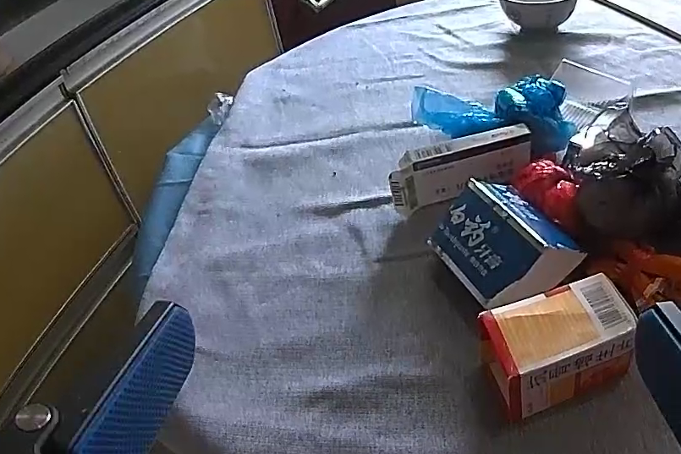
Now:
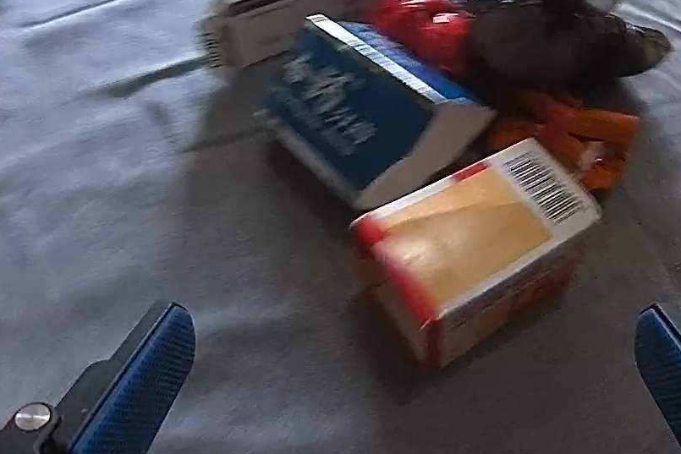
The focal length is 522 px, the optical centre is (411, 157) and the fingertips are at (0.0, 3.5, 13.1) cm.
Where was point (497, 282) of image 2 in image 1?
[559, 359]
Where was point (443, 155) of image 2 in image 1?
[545, 281]
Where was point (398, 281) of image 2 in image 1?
[498, 354]
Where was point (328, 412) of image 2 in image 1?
[442, 436]
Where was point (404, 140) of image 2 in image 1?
[520, 269]
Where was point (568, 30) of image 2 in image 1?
[645, 196]
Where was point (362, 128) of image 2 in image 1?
[494, 259]
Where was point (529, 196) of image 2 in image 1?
[592, 310]
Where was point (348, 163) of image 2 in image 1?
[482, 281]
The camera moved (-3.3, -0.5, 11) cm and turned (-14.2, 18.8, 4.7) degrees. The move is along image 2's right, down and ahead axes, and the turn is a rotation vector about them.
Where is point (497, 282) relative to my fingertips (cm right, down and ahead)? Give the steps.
Same point in image 1: (559, 359)
Lens distortion: too large to triangulate
Depth ≈ 16.3 cm
Right of the camera = (x - centre x) · depth / focal length = (497 - 411) · 16.3 / 522 = 2.7 cm
Down from the camera = (y - centre y) · depth / focal length = (282 - 157) · 16.3 / 522 = 3.9 cm
Offset = (right, down, depth) - fingertips = (2.7, 3.9, 16.3) - (0.0, 3.5, 13.1) = (2.7, 0.4, 3.2) cm
Between the fingers? no
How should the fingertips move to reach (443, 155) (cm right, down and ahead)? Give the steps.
Same point in image 1: (545, 281)
Lens distortion: too large to triangulate
Depth ≈ 21.6 cm
Right of the camera = (x - centre x) · depth / focal length = (443 - 411) · 21.6 / 522 = 1.3 cm
Down from the camera = (y - centre y) · depth / focal length = (155 - 157) · 21.6 / 522 = -0.1 cm
Offset = (right, down, depth) - fingertips = (1.3, -0.1, 21.6) - (0.0, 3.5, 13.1) = (1.3, -3.6, 8.5) cm
Between the fingers? no
